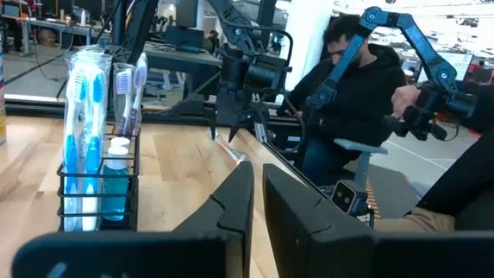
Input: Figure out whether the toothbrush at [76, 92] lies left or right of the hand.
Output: It's left for the toothbrush at [76, 92].
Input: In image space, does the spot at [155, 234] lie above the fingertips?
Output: No.
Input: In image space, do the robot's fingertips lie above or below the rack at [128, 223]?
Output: In the photo, the robot's fingertips are above the rack at [128, 223].
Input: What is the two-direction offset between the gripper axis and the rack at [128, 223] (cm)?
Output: It's 13.0 cm to the left and 15.6 cm down.
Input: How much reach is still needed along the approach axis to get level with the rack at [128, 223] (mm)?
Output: Roughly 162 mm.
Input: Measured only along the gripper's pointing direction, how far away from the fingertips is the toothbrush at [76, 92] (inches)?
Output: Close to 6.0 in.
